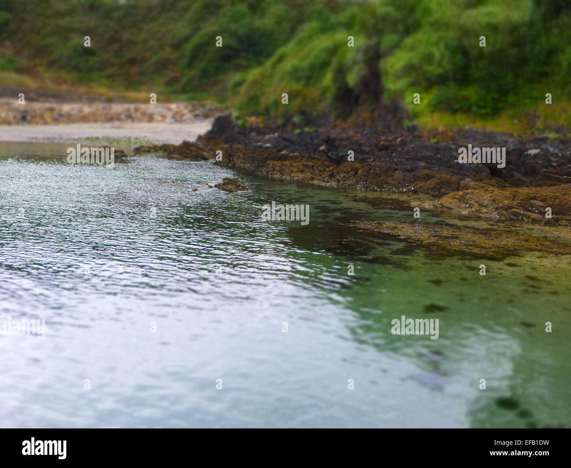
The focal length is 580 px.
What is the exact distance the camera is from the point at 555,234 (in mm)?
19766

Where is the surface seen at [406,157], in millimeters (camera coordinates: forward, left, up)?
(32719, -6801, 4271)

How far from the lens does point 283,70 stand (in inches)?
2154

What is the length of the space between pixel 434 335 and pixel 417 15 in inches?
1530

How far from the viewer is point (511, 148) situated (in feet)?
103

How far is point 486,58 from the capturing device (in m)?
37.2

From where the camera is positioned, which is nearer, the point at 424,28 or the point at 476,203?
the point at 476,203

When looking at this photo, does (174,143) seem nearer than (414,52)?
No

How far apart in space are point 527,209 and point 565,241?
150 inches

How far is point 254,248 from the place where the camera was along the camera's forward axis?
17484 mm

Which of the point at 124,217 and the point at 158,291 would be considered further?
the point at 124,217

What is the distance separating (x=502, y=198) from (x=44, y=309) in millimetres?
17824

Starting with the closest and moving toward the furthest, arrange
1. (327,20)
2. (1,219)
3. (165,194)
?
(1,219)
(165,194)
(327,20)

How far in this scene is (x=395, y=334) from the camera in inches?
455

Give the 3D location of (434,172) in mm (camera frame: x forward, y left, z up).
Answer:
(29094, -7452, 3051)

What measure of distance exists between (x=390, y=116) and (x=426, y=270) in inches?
1100

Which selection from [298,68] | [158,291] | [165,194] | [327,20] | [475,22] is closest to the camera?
[158,291]

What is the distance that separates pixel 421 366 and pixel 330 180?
21884 mm

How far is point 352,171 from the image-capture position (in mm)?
31016

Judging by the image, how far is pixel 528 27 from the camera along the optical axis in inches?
1446

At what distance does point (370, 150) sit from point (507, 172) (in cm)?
976

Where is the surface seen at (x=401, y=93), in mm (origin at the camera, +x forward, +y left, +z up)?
(40625, -8077, 9808)
